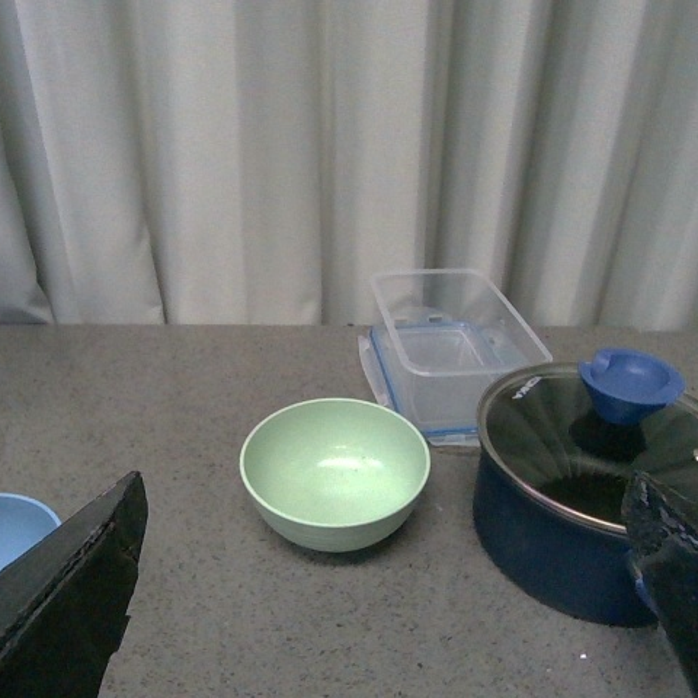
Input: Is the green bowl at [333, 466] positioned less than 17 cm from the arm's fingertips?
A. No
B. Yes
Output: A.
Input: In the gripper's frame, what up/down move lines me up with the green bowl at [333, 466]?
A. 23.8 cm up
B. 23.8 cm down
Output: B.
